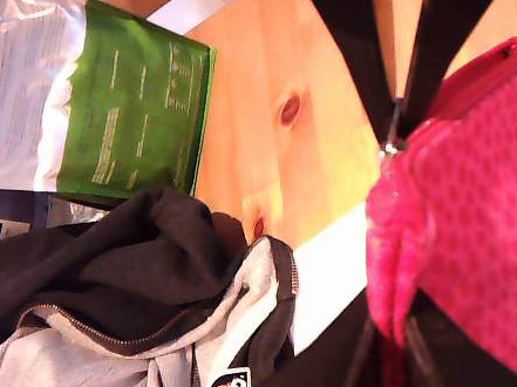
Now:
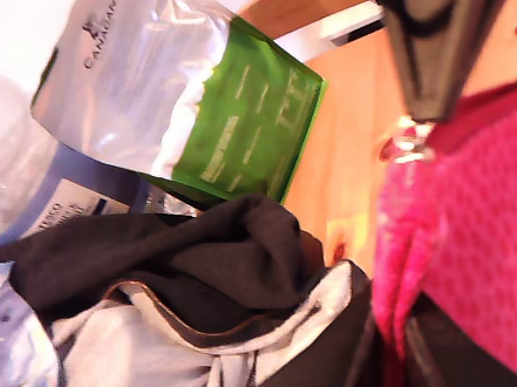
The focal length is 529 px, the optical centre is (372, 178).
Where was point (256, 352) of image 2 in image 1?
[192, 345]
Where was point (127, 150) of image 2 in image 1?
[1, 170]
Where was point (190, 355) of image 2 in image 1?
[121, 366]
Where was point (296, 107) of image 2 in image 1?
[184, 84]
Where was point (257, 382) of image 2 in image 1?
[201, 376]
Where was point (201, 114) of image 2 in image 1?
[74, 114]
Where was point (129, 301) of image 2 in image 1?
[46, 324]
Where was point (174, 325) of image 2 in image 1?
[96, 339]
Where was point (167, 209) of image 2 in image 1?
[74, 217]
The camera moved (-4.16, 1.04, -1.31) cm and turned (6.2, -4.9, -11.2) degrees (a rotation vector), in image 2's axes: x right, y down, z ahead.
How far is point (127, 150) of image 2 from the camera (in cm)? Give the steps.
Same point in image 1: (1, 170)
Lens distortion: small
Without the rotation = (1, 170) rotated by (-6.2, 4.9, 11.2) degrees = (68, 162)
Shift in x = 68 - 127 = -59 px
Pixels from centre = 68 - 372 = -304 px
Depth = (focal length * move right - pixels from centre * move ahead) / shift = (529 * (-4.16) - (-304) * (-1.31)) / (-59) = (-2200.64 - 398.24) / (-59) = -2598.88 / (-59) = 44.0 cm
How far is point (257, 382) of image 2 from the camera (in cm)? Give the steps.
Same point in image 1: (201, 376)
Lens distortion: small
Without the rotation = (201, 376) rotated by (-6.2, 4.9, 11.2) degrees = (202, 403)
Shift in x = 202 - 257 = -55 px
Pixels from centre = 202 - 372 = -170 px
Depth = (focal length * move right - pixels from centre * move ahead) / shift = (529 * (-4.16) - (-170) * (-1.31)) / (-55) = (-2200.64 - 222.7) / (-55) = -2423.34 / (-55) = 44.1 cm
